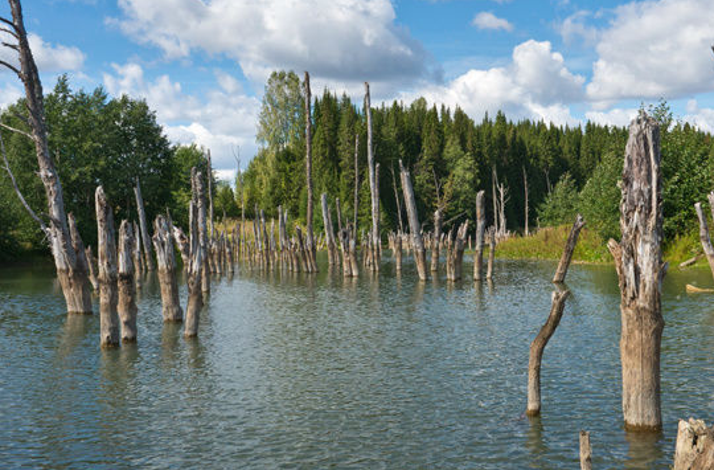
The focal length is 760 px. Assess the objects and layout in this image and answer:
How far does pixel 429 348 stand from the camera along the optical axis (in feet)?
51.3

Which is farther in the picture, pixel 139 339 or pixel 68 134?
pixel 68 134

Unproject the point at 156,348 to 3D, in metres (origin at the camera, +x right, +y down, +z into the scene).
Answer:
(-4.21, 2.40, 16.51)

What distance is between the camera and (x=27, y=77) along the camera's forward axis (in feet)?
67.3

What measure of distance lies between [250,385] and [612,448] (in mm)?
6393

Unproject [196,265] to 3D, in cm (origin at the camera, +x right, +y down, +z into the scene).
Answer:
(-375, 71, 1822)

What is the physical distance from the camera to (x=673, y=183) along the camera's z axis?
115 ft

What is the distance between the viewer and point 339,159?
79.4 metres

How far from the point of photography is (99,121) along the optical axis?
178 ft

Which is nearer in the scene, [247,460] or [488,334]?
[247,460]

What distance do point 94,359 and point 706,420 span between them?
37.1ft

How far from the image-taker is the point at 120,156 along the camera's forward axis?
55642 millimetres

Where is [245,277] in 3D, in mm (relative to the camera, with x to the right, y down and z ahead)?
(-5862, 2232, 40762)

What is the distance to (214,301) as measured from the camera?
2751 cm

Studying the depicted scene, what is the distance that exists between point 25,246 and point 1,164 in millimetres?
9498

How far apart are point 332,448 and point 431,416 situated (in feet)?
5.78

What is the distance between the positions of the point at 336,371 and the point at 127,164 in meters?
44.9

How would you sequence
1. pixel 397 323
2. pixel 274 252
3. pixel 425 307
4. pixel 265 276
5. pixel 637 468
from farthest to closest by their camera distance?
pixel 274 252, pixel 265 276, pixel 425 307, pixel 397 323, pixel 637 468

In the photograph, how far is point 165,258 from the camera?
2014 centimetres

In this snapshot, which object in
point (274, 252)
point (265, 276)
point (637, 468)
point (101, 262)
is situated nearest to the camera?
point (637, 468)

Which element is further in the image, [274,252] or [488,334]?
[274,252]

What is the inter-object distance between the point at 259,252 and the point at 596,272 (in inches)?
897

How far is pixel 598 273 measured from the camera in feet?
114
